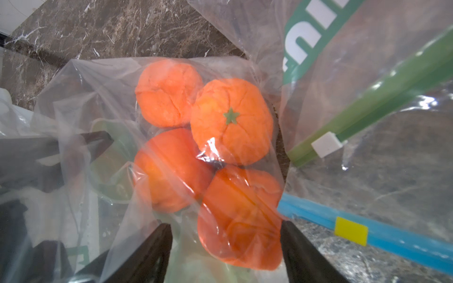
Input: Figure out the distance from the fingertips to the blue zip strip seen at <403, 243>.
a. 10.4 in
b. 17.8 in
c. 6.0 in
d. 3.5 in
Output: d
